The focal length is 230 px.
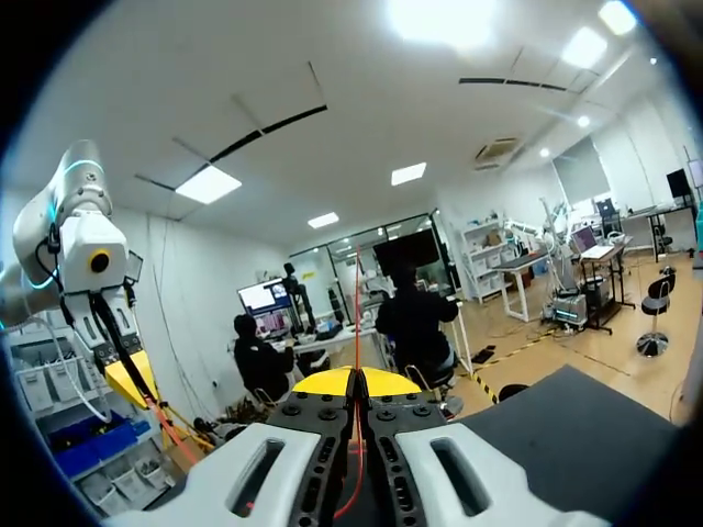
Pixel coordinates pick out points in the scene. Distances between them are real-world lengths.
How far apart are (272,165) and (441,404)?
111.17 inches

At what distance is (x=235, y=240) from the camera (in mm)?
3926

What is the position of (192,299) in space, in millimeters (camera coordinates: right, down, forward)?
(-2145, 401, 2449)

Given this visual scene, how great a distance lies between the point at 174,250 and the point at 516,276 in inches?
172.31

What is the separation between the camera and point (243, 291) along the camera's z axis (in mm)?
2449

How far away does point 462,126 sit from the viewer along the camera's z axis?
7.641 feet

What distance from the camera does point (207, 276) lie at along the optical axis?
9.435 ft

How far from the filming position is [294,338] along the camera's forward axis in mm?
2204

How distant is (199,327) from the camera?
94.31 inches

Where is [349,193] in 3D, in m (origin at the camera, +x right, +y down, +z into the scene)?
(-0.132, -1.300, 3.896)

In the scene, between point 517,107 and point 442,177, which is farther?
point 442,177

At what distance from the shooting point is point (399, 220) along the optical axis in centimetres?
552.2

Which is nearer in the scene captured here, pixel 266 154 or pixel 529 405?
pixel 529 405

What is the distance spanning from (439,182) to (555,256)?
9.897ft

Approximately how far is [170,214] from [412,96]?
312.2cm

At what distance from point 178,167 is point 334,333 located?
2201 millimetres

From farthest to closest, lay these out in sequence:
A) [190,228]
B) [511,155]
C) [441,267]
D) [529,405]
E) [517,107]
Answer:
[441,267] → [511,155] → [190,228] → [517,107] → [529,405]

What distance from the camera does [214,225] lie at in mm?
3231

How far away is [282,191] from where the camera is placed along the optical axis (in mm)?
3006

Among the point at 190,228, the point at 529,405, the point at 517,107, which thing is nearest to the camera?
the point at 529,405

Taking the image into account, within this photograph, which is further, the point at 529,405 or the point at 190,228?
the point at 190,228

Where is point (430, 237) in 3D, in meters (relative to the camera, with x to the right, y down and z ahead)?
(0.704, -0.298, 2.161)

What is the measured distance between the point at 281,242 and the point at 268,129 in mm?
4138
